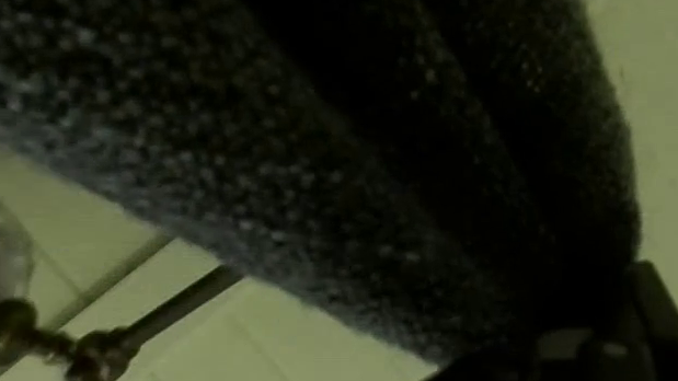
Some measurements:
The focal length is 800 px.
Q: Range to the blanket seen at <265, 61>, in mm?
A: I'd estimate 118 mm.
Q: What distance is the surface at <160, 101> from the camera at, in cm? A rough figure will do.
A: Estimated at 11 cm.
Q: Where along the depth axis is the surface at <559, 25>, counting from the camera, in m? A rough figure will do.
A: Approximately 0.14 m.
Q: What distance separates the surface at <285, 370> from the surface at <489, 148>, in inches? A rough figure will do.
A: 24 in or so.
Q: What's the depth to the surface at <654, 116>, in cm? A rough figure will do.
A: It's roughly 75 cm from the lens.
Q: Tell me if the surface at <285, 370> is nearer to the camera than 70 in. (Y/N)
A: Y.
